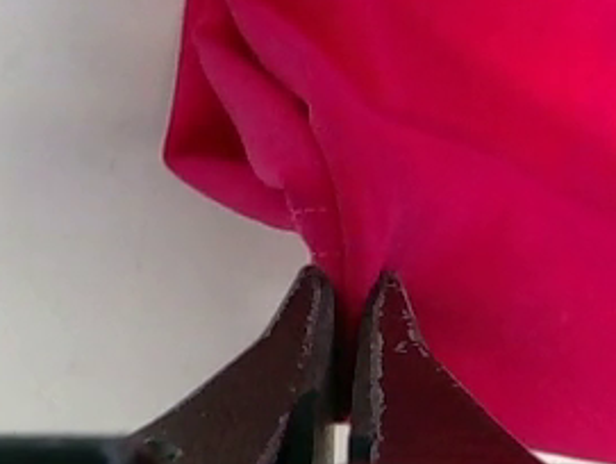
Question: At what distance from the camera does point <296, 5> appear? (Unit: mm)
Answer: approx. 204 mm

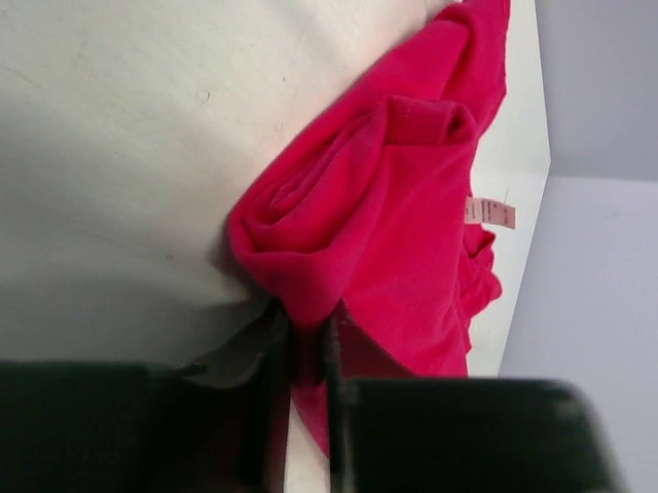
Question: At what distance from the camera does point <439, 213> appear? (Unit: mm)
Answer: approx. 182 mm

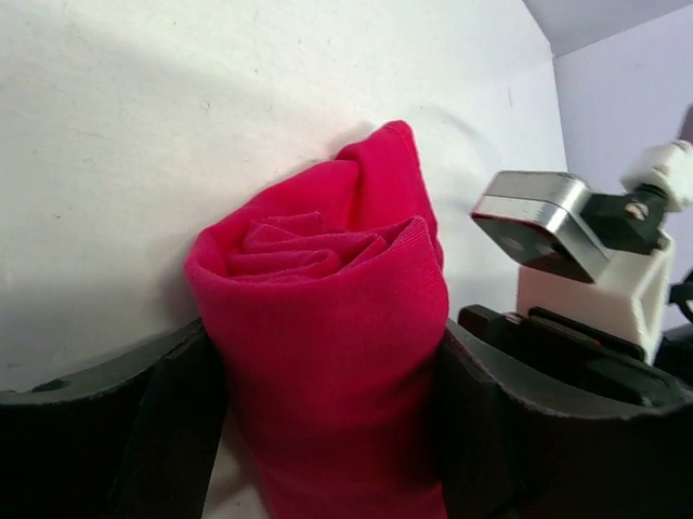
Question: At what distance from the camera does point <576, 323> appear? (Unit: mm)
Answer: approx. 164 mm

